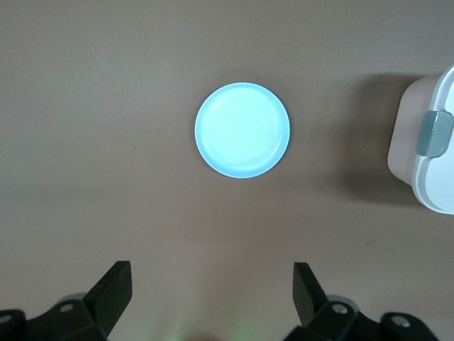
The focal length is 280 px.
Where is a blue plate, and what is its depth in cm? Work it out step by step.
Position in the image: (242, 122)
Opposite edges: (242, 82), (242, 177)
Span in the image = 177 - 82 = 95 px
True span ≈ 18.5 cm
Distance from the camera = focal length * true span / span in the image = 280 * 18.5 / 95 = 54.5 cm
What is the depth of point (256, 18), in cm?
50.3
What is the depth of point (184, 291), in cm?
65.1
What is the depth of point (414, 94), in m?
0.463
